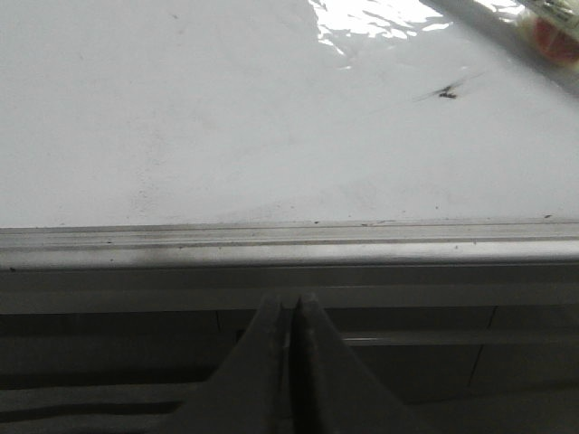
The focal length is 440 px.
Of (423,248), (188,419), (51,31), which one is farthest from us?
(51,31)

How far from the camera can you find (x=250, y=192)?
0.205m

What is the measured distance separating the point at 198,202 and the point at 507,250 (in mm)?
140

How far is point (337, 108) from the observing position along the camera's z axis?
21.0 cm

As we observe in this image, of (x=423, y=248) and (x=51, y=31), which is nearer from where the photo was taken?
(x=423, y=248)

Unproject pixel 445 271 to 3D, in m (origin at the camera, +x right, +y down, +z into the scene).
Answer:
(0.069, 0.032, 0.198)

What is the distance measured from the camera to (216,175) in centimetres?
20.7

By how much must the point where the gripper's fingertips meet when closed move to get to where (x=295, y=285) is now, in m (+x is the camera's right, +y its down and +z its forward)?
(0.003, 0.007, 0.088)

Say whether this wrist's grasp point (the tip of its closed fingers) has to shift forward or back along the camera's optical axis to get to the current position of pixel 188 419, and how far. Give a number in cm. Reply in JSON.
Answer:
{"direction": "back", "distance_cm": 5.4}

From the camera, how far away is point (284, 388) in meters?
0.113

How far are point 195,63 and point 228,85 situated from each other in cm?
1.9

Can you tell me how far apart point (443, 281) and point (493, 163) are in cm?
5.8

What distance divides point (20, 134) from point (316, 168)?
0.140m

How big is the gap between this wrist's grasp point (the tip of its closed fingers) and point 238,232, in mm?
92

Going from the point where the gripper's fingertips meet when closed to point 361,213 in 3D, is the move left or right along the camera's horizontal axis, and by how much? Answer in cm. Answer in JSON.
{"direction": "right", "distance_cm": 3.3}

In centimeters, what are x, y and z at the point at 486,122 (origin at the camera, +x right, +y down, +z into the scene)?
(9.0, -3.5, 20.6)

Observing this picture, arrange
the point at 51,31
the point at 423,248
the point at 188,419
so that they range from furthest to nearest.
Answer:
the point at 51,31
the point at 423,248
the point at 188,419

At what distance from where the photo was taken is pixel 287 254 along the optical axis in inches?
7.92

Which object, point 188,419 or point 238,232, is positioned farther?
point 238,232

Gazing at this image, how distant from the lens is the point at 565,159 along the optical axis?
7.98 inches

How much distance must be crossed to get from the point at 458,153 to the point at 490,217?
3.2cm

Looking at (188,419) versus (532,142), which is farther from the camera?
(532,142)

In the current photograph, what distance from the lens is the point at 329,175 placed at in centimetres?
20.5

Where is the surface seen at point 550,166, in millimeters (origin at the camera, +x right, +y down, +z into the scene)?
(117, -14, 202)

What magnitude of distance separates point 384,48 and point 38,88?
167mm

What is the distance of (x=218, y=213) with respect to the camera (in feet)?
0.670

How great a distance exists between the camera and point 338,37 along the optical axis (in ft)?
0.708
